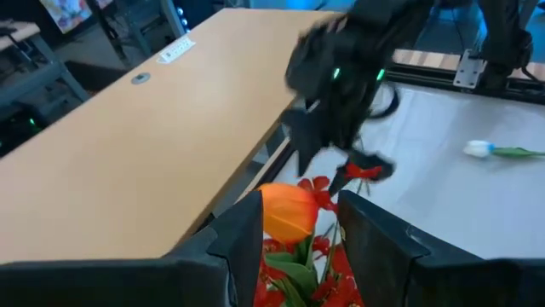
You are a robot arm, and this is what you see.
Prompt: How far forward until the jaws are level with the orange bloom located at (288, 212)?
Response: Around 40 mm forward.

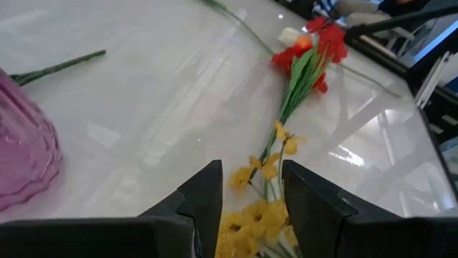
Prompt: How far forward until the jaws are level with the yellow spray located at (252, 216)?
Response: Around 78 mm forward.

